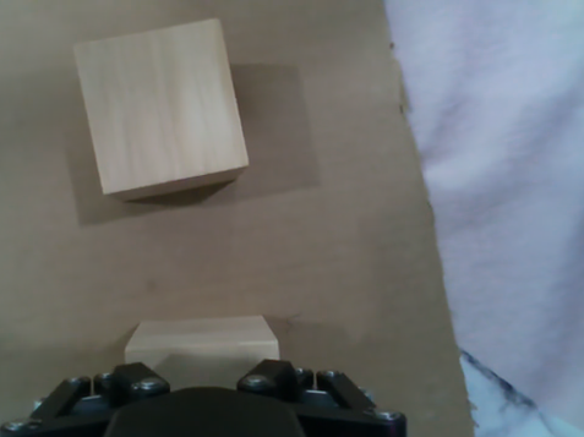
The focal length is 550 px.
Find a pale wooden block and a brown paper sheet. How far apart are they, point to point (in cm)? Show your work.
Pale wooden block: pixel (156, 72), depth ~ 21.8 cm
Brown paper sheet: pixel (11, 269), depth ~ 27.3 cm
Offset across the image ~ 11.3 cm
Depth offset = 27.3 - 21.8 = 5.5 cm
Total distance = sqrt(offset across the image**2 + depth offset**2) = sqrt(11.3**2 + 5.5**2) = 12.6 cm
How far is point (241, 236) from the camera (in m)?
0.278
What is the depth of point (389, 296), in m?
0.281
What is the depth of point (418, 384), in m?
0.281
